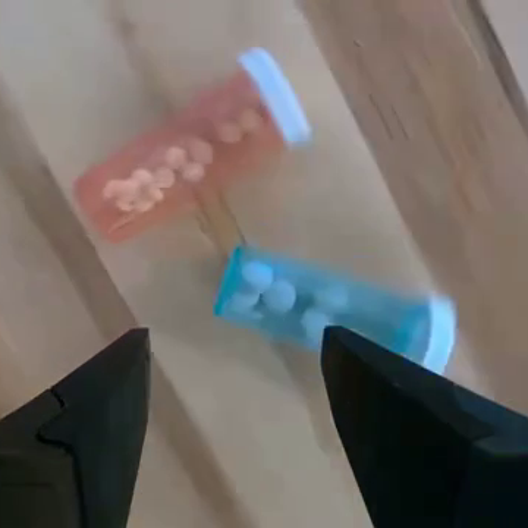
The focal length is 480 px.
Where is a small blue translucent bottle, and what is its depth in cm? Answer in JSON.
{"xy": [285, 298], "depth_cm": 14.3}
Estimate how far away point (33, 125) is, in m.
0.146
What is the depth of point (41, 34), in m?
0.141
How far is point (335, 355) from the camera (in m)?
0.098
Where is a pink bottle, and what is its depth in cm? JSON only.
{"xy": [239, 125], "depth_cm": 14.1}
